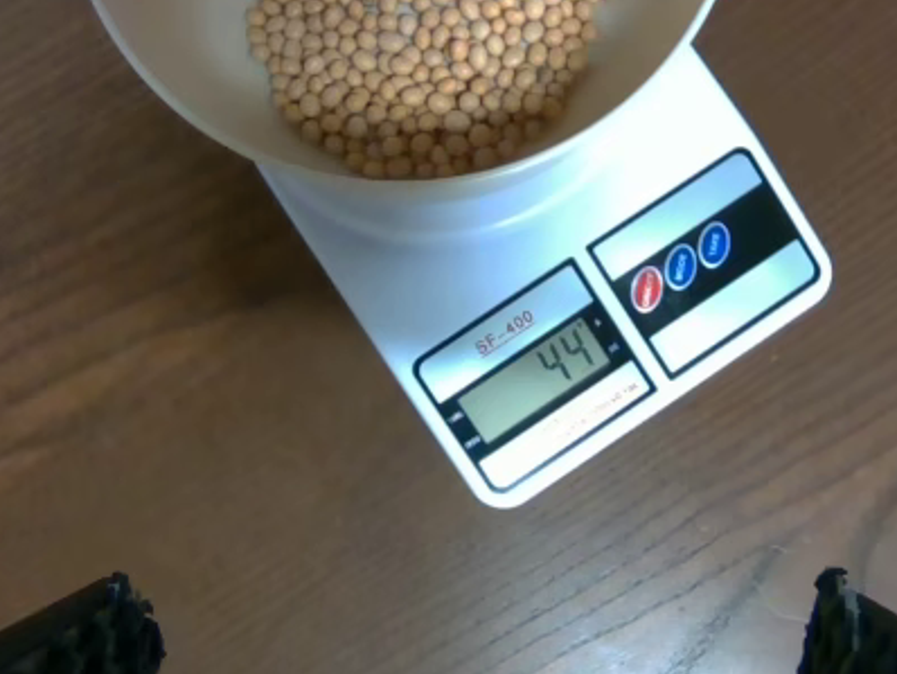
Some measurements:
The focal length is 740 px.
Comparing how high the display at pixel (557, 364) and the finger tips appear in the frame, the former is higher.
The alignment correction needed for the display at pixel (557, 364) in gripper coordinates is 2.5 cm to the right and 3.6 cm down.
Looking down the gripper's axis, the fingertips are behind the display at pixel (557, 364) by 15.8 cm.
